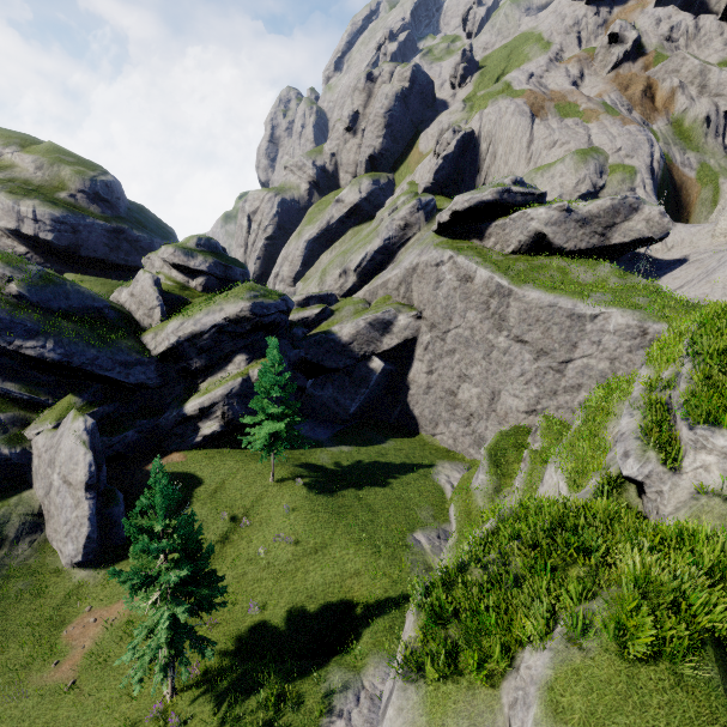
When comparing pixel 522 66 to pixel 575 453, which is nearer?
pixel 575 453

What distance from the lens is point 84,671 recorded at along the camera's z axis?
58.7ft

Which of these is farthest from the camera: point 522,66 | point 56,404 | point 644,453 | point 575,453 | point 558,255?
point 522,66

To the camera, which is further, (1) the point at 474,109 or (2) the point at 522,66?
(2) the point at 522,66

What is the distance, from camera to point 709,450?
11222 millimetres

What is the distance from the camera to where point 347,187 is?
64160 millimetres

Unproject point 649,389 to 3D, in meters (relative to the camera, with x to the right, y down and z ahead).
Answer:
(11.40, 1.05, 15.26)

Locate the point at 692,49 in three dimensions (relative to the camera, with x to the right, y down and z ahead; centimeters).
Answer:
(4996, -4760, 5871)

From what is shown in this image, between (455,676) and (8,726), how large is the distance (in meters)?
20.1

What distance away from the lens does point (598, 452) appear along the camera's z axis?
60.7 feet

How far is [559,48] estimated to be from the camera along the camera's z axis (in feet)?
213

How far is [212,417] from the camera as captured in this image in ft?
103

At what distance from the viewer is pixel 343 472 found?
30.4m

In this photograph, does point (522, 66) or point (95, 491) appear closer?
point (95, 491)

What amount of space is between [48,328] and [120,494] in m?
12.8

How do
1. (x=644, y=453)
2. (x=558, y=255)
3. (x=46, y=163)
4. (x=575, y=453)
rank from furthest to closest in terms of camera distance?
(x=46, y=163) → (x=558, y=255) → (x=575, y=453) → (x=644, y=453)

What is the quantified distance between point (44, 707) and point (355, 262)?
4246cm

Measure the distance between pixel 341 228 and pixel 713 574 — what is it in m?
63.9

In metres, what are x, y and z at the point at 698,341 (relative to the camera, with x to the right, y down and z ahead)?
(12.02, -0.77, 13.76)

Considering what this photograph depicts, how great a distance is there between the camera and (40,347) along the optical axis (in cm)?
2645

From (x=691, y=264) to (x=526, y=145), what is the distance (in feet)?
90.3

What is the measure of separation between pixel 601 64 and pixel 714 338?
69454 mm

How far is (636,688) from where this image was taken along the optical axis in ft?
22.9
